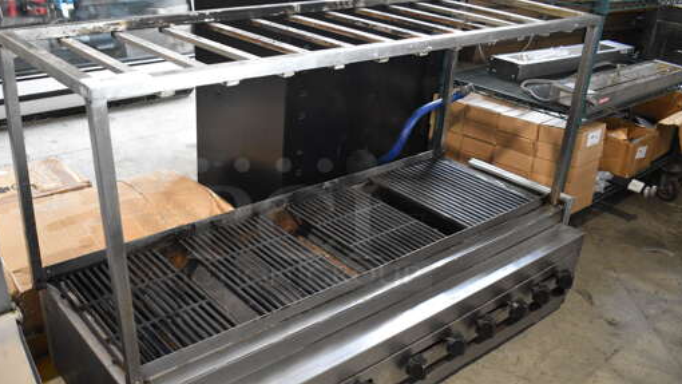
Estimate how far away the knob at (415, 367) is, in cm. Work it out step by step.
Edges: (415, 354), (415, 381)
Real span ≈ 7.1 cm
Span in pixels = 381 - 354 = 27 px
Focal length ≈ 610 px
Distance = focal length * real span / span in pixels = 610 * 7.1 / 27 = 160.4 cm
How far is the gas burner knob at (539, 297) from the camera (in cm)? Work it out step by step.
Edges: (540, 284), (540, 308)
Real span ≈ 7.4 cm
Span in pixels = 308 - 284 = 24 px
Distance = focal length * real span / span in pixels = 610 * 7.4 / 24 = 188.1 cm
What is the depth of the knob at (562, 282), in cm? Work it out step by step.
Edges: (562, 269), (562, 295)
Real span ≈ 8.5 cm
Span in pixels = 295 - 269 = 26 px
Distance = focal length * real span / span in pixels = 610 * 8.5 / 26 = 199.4 cm
